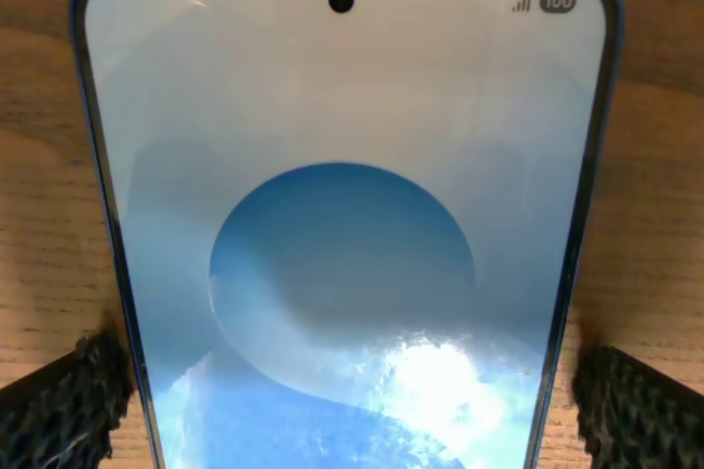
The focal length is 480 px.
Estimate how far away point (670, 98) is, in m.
0.08
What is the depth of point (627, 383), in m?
0.08
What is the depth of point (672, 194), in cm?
8.2
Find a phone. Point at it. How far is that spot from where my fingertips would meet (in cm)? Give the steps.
Where the fingertips would meet: at (347, 373), depth ≈ 9.5 cm
Phone: at (346, 104), depth ≈ 6.8 cm
Ahead = object depth − fingertip depth = 6.8 − 9.5 = -2.7 cm
Right of the fingertips ≈ 0.0 cm
Down from the fingertips ≈ -4.8 cm
Distance = √(ahead² + right² + down²) = √((-2.7)² + 0.0² + (-4.8)²) = 5.5 cm
